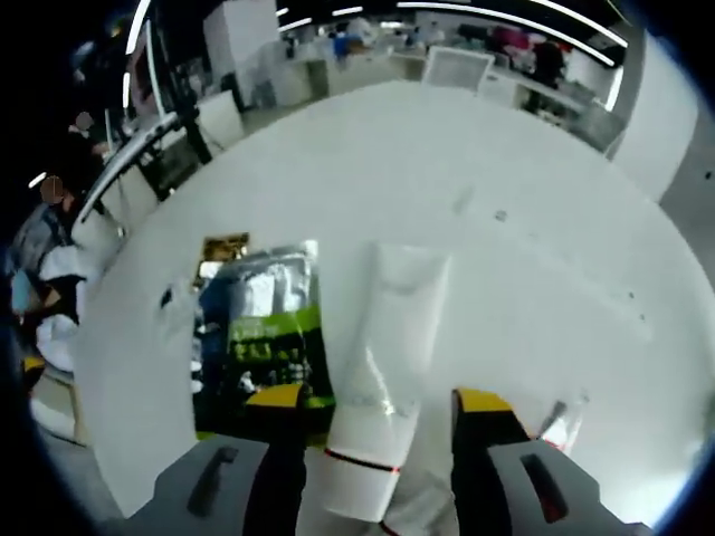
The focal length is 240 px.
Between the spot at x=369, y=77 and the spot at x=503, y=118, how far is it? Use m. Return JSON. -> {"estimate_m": 2.081}
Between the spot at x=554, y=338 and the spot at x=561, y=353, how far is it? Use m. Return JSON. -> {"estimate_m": 0.014}
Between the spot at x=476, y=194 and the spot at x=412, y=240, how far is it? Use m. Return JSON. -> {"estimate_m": 0.104}
